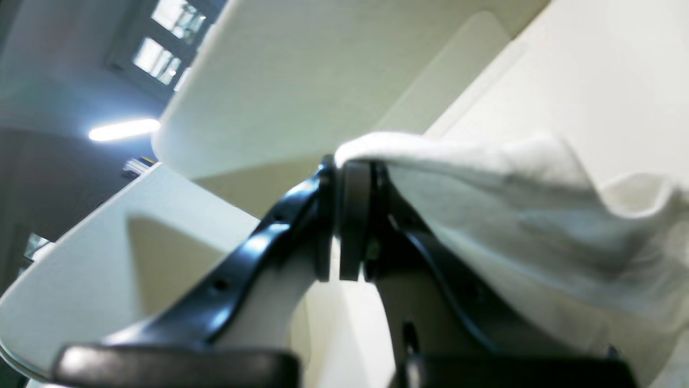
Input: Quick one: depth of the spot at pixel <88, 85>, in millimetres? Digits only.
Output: 2100
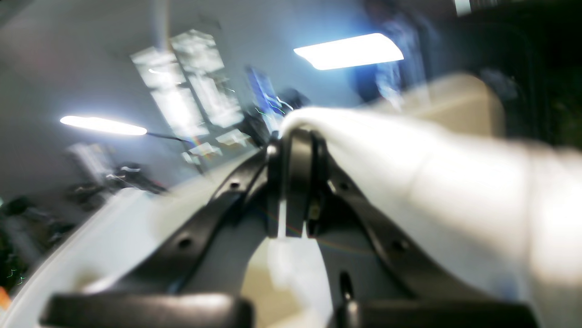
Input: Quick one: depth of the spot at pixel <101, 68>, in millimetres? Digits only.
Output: 1995
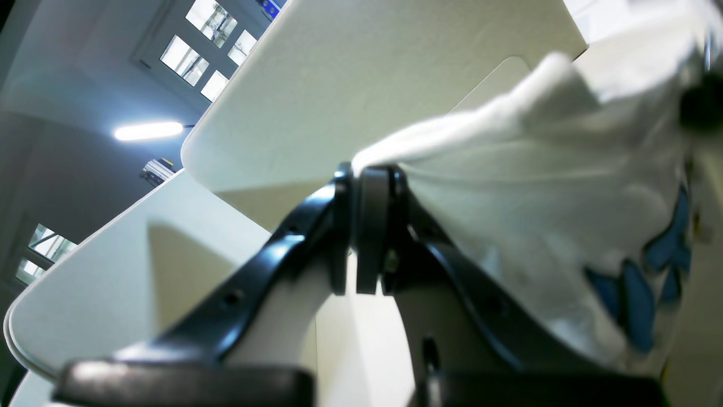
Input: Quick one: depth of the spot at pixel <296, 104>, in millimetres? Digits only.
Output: 577
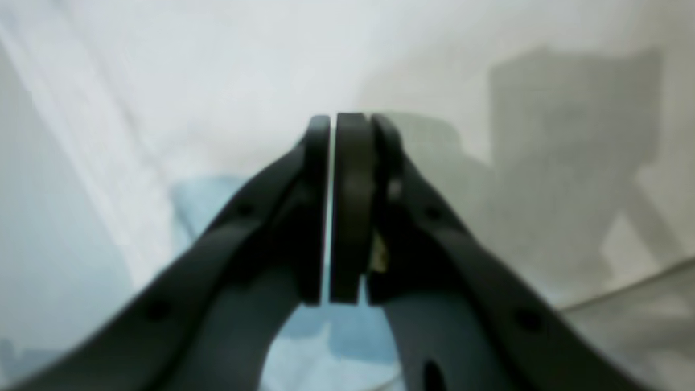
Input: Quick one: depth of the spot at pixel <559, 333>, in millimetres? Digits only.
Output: 63
